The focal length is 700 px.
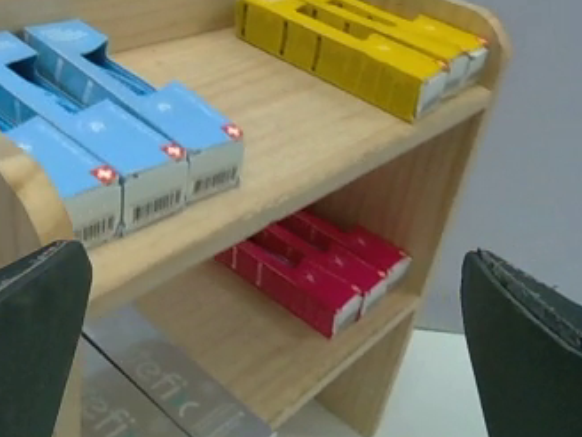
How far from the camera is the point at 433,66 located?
453 mm

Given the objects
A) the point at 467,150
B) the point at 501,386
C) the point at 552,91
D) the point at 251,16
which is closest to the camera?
the point at 501,386

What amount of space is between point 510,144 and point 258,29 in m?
0.412

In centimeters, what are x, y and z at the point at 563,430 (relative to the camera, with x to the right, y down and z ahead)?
(3.7, 2.9, 9.6)

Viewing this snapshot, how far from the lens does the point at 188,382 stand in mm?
479

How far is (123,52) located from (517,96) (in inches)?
18.55

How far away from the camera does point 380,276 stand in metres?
0.610

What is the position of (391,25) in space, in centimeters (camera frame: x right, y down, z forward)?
(7.6, -14.5, 52.0)

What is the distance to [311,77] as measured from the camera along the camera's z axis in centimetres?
49.1

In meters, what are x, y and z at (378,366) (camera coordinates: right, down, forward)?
(0.090, 0.152, 0.725)

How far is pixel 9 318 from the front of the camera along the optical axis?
0.371 feet

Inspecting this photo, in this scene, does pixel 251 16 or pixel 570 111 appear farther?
pixel 570 111

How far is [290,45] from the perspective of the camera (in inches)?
19.47

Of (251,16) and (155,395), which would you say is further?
(251,16)

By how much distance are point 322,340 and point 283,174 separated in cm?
24.0

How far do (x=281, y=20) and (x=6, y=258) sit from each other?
28.5cm

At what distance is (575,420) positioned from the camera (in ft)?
0.300

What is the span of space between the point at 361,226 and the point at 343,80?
0.217m

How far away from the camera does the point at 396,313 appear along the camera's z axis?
630 mm

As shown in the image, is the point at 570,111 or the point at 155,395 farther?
the point at 570,111

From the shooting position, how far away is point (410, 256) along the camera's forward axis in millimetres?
645

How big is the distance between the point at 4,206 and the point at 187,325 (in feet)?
1.081

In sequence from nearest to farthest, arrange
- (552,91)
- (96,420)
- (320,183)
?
(320,183)
(96,420)
(552,91)
